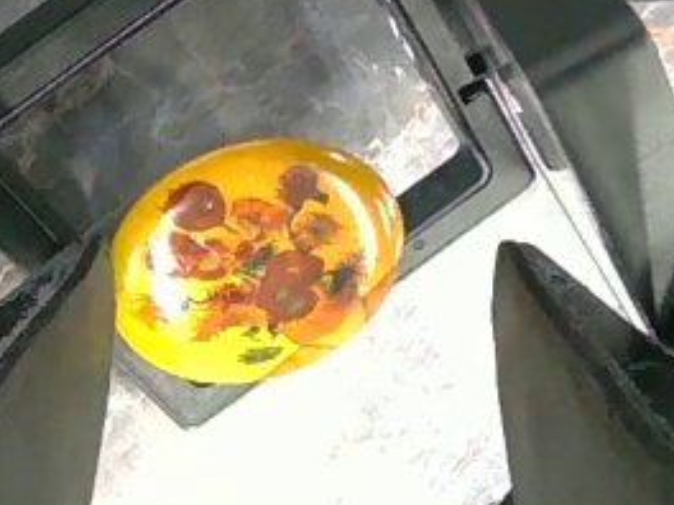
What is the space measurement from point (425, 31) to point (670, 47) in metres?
0.10

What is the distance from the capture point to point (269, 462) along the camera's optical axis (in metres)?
0.20

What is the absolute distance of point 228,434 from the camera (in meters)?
0.20

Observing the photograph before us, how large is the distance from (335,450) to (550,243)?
6.2cm

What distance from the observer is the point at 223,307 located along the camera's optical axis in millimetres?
134

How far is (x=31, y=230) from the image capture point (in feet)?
0.48

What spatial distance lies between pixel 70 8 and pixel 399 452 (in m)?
0.12

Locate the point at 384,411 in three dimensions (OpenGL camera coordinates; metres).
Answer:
(0.009, -0.030, -0.217)

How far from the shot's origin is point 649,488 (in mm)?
83

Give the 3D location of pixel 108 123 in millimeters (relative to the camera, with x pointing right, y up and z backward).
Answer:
(-33, 19, -157)

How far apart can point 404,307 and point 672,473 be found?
0.436 feet

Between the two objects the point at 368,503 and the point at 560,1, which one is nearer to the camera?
the point at 560,1

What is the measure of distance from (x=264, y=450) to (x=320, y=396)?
14 millimetres

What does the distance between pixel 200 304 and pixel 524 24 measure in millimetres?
60

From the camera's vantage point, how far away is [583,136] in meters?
0.09

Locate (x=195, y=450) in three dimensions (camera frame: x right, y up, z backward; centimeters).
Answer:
(-2.4, -3.3, -19.2)

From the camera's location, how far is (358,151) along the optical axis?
19.0 cm

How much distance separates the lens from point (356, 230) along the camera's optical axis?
134mm

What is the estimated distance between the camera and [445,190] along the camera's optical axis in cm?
16.5
